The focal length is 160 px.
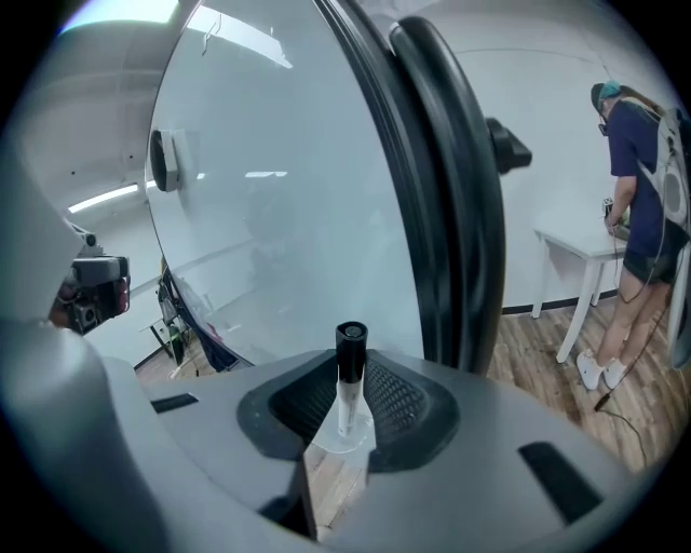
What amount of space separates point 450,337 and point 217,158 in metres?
0.236

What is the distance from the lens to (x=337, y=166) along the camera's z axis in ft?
0.242

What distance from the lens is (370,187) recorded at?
71 mm

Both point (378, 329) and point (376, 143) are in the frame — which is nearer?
point (376, 143)

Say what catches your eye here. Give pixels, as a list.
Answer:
- white table (583, 243)
- clear cup (343, 433)
- marker (348, 358)

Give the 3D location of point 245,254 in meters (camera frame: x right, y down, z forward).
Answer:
(-0.101, -0.019, 0.145)

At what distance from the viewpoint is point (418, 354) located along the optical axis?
0.324ft

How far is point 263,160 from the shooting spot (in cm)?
9.1

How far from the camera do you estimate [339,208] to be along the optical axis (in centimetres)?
8.3

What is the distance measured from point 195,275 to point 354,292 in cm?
40.0

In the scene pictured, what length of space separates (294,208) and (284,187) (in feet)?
0.052

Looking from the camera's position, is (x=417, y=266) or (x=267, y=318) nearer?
(x=417, y=266)

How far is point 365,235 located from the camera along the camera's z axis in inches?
3.28

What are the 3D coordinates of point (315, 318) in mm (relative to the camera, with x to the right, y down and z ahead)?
(-27, 37, 132)

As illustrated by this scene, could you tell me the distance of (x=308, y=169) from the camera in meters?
0.081

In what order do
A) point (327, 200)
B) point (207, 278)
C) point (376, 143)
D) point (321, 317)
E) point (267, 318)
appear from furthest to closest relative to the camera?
point (207, 278) > point (267, 318) > point (321, 317) > point (327, 200) > point (376, 143)

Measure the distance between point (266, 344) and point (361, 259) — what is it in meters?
0.221

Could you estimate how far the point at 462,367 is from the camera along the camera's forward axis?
0.259ft
